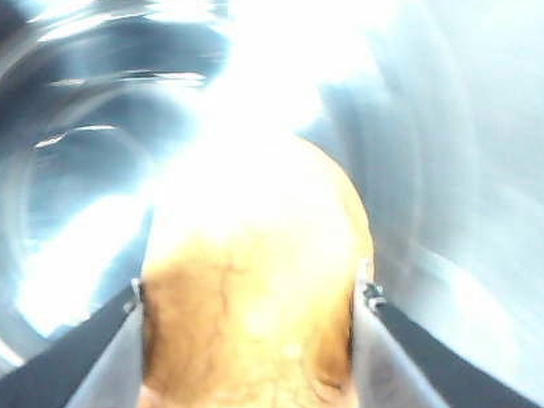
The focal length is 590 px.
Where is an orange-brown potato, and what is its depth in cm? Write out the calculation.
Location: (260, 236)
Edges: (146, 314), (348, 329)
Span in pixels = sqrt((348 - 146)^2 + (329 - 314)^2) = 203 px
Physical span ≈ 4.2 cm
Depth = focal length * physical span / span in pixels = 590 * 4.2 / 203 = 12.2 cm
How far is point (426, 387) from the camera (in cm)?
9.4
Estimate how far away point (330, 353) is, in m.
0.12
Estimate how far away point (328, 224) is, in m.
0.12
